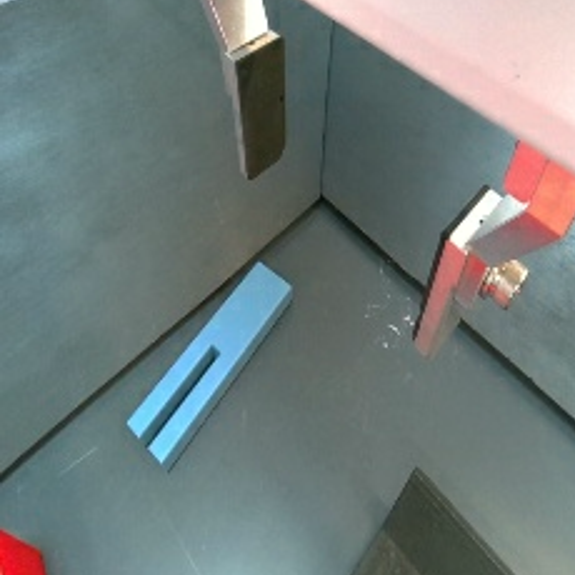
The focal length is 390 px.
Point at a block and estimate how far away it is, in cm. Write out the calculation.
Position in the image: (173, 411)
Opposite edges: (187, 346), (231, 379)
Apparent span = sqrt((231 - 187)**2 + (379 - 346)**2) = 55 px
Physical span ~ 4.2 cm
Distance from the camera = focal length * physical span / apparent span = 390 * 4.2 / 55 = 29.8 cm
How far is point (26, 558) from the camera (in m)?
0.241
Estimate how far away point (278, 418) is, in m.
0.306
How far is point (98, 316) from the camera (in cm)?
30.6
